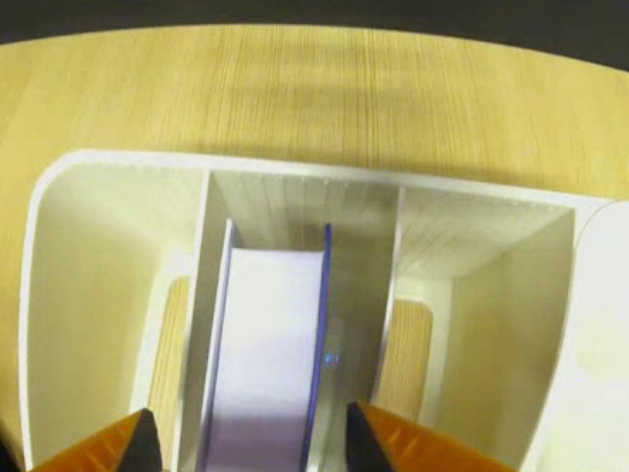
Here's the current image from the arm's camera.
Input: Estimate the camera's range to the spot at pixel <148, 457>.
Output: Roughly 12.3 centimetres.
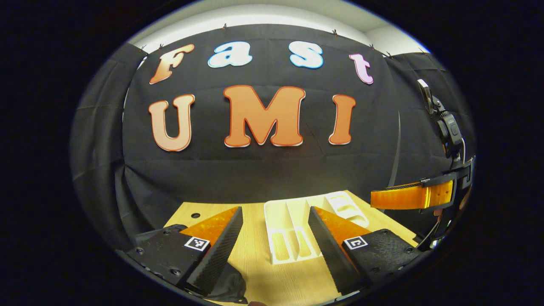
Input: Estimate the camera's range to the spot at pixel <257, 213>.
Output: Roughly 66.2 centimetres.
